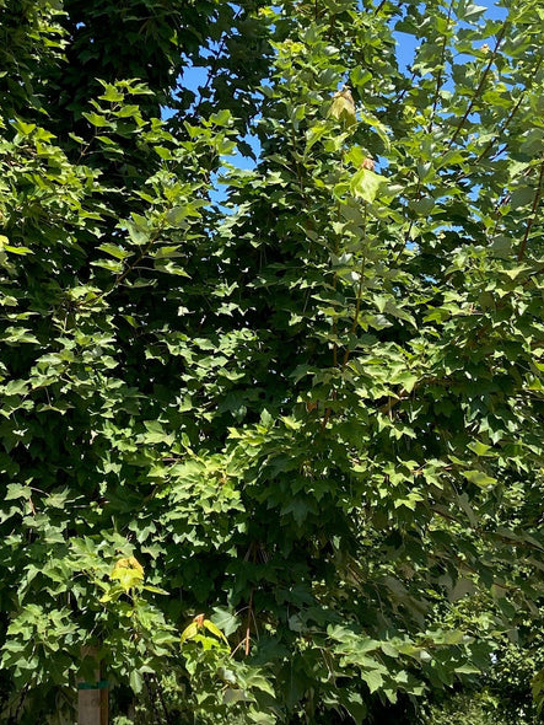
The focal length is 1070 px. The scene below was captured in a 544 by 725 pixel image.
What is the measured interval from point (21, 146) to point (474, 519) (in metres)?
2.88

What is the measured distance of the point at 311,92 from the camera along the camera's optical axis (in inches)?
193

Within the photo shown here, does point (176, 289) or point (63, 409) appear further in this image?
point (176, 289)

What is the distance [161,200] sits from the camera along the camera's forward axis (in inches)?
190

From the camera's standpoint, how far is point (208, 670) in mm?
4628

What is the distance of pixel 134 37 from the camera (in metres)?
6.07

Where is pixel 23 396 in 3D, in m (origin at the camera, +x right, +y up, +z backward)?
(-1.19, -0.16, -5.04)

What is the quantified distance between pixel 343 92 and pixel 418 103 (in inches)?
29.6

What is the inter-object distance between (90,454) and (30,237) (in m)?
1.12

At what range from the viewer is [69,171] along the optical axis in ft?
16.0

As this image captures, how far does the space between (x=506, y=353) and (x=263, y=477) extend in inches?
46.6

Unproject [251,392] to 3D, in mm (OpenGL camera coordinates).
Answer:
(-109, -148, -5353)

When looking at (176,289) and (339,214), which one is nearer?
(339,214)

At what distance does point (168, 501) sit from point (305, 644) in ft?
3.03

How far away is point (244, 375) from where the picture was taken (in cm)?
552

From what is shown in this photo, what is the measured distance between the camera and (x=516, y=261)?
4747mm

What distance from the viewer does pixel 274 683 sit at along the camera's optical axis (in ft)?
17.0

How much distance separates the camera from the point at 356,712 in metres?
5.10

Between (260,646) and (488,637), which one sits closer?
(260,646)

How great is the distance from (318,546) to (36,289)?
78.6 inches

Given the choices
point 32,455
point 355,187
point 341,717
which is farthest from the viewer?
point 341,717

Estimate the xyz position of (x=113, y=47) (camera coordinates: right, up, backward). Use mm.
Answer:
(-934, 1866, -6206)

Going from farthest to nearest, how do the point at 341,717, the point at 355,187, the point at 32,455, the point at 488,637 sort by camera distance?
the point at 341,717
the point at 488,637
the point at 32,455
the point at 355,187
